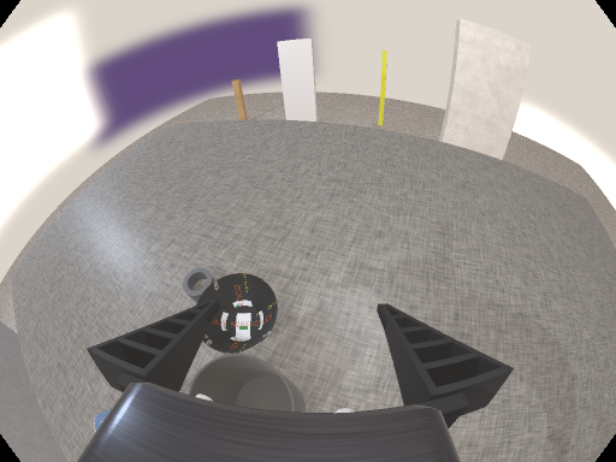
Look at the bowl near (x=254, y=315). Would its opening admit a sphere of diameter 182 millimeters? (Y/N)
N
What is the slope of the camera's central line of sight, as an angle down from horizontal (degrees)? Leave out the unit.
46
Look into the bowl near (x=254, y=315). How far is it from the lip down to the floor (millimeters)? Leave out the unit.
35
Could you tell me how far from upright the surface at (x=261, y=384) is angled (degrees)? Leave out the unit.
89
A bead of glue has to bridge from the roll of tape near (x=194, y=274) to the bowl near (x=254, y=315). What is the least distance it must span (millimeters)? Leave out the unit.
23
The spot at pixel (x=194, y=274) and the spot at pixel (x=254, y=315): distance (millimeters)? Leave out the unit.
113
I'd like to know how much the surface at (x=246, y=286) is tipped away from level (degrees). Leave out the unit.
52
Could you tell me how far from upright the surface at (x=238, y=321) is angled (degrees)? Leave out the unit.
90
